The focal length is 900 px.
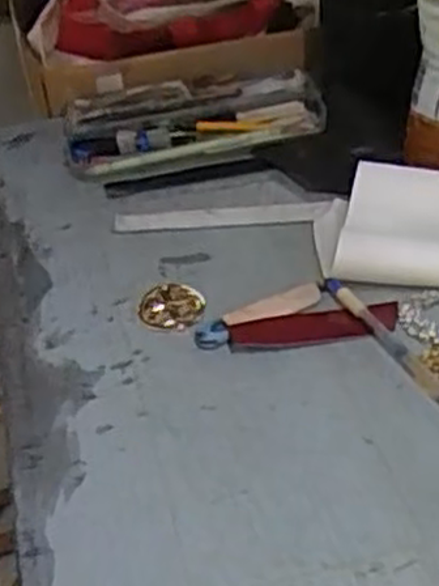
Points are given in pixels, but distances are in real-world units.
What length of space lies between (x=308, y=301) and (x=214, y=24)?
384mm

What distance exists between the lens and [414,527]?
47.1 centimetres

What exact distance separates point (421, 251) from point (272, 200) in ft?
0.491

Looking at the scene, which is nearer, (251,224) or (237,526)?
(237,526)

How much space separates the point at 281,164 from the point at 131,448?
30.9cm

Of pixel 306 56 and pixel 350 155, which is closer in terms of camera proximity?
pixel 350 155

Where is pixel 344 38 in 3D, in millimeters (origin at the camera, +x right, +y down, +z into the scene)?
(108, -219, 808)

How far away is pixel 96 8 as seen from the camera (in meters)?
0.901

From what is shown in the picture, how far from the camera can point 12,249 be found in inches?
27.37

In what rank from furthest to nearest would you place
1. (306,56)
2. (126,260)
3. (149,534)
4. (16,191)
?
1. (306,56)
2. (16,191)
3. (126,260)
4. (149,534)

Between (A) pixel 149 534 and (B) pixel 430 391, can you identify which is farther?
(B) pixel 430 391

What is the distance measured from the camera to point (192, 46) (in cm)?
86.7

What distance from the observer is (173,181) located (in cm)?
74.7

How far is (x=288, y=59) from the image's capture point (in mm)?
857

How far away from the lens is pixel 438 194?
0.654 m

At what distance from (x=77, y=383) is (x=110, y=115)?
315 millimetres

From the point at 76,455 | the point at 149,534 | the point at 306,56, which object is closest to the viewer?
the point at 149,534

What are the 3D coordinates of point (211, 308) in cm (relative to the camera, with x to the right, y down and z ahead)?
(-0.6, 1.1, 62.3)

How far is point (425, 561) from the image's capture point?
45.2 cm

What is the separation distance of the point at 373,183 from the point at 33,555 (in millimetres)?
357

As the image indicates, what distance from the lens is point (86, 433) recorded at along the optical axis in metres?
0.543

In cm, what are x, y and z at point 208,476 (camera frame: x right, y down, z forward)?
(-0.6, 10.6, 50.8)

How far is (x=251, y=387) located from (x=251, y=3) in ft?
1.563
